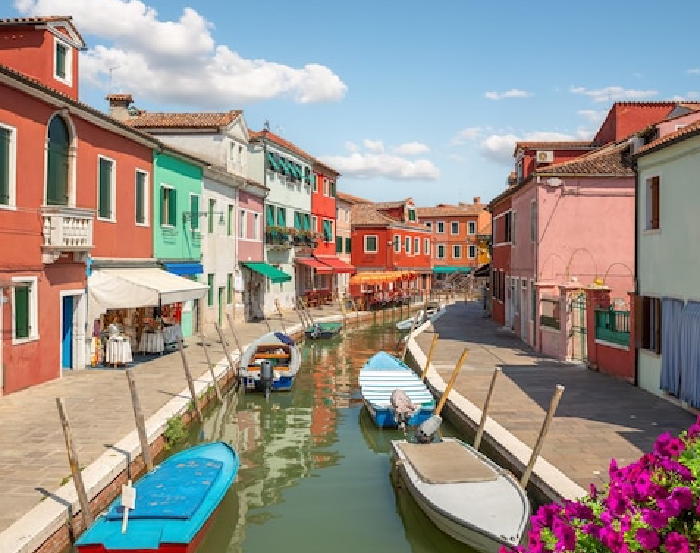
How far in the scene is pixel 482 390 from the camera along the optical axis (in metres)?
16.2

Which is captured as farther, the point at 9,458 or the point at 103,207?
the point at 103,207

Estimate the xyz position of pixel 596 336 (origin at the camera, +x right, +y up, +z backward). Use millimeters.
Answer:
(6578, -1599, -18514)

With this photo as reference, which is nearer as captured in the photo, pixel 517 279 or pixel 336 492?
pixel 336 492

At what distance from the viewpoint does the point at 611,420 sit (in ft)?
42.4

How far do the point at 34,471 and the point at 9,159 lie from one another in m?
7.51

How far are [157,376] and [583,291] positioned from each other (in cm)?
1244

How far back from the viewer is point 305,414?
17.2 metres

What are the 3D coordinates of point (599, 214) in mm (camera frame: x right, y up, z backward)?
(8313, 2067, -22986)

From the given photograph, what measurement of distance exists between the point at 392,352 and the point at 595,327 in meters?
9.97

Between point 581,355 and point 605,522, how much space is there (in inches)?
690

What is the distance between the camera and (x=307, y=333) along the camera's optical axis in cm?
3027

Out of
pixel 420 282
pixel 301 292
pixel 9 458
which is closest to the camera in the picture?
pixel 9 458

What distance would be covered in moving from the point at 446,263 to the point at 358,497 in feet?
197

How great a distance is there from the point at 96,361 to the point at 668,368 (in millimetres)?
14139

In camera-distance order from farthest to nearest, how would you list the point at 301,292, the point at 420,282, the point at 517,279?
1. the point at 420,282
2. the point at 301,292
3. the point at 517,279

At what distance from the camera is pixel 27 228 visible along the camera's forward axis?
14.7 m

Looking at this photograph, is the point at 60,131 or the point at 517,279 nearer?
the point at 60,131

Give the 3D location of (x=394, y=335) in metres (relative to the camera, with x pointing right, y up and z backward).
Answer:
(2.17, -2.91, -34.04)

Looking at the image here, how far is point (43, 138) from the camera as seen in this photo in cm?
1534

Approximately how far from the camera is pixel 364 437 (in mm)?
15007

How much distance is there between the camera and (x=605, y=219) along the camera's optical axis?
23.0 metres

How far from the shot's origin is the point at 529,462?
32.7ft
